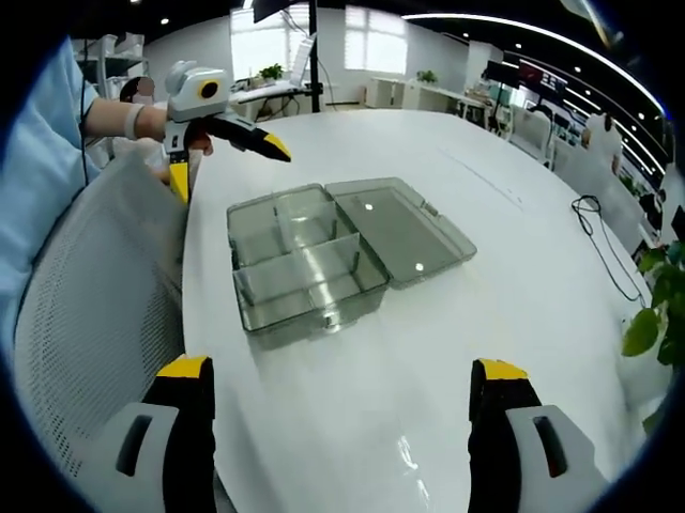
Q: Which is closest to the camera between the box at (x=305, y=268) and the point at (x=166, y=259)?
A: The box at (x=305, y=268)
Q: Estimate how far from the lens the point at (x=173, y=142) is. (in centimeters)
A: Around 17.4 cm
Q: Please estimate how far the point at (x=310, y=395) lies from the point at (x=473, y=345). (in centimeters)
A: Around 15.2 cm
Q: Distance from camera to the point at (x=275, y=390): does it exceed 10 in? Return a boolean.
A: False
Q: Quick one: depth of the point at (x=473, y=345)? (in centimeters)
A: Around 17.7 cm
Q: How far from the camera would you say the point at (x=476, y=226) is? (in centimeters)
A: Around 29.3 cm
